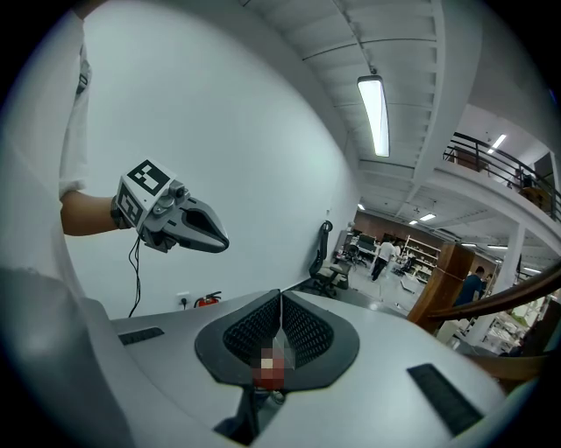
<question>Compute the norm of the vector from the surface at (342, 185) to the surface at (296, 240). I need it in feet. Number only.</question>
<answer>4.2</answer>
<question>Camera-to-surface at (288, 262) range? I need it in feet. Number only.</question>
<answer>5.1</answer>
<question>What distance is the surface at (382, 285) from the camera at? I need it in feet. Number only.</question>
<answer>11.5</answer>
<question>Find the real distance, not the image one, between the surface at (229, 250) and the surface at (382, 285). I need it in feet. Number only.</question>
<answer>16.0</answer>
